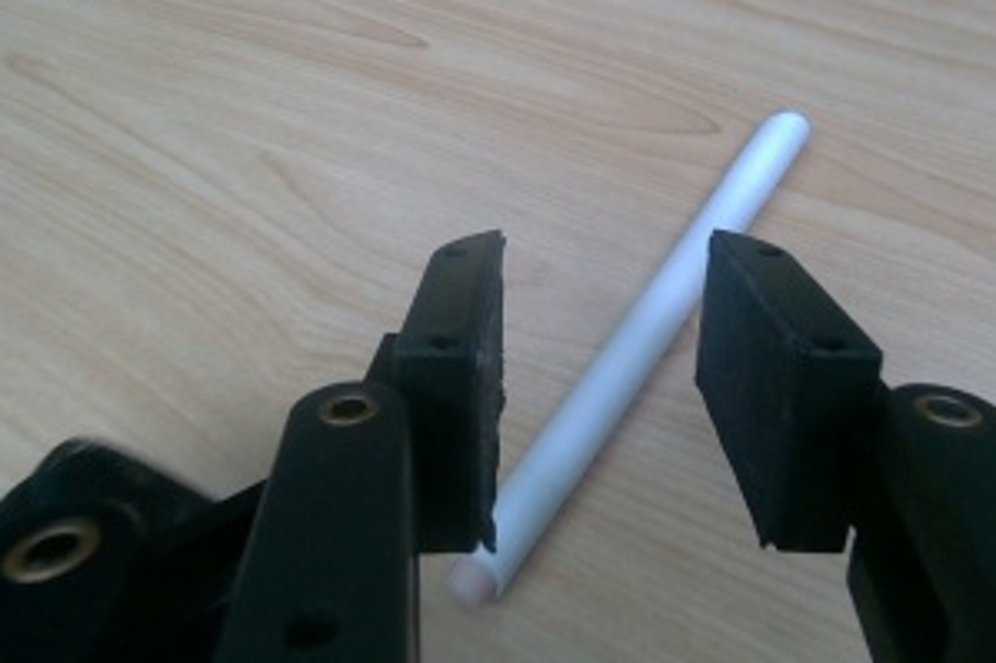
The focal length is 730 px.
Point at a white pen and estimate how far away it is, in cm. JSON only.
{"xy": [577, 428], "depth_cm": 16.2}
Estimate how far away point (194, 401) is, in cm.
18.6
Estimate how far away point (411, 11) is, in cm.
24.5
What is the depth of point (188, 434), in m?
0.181
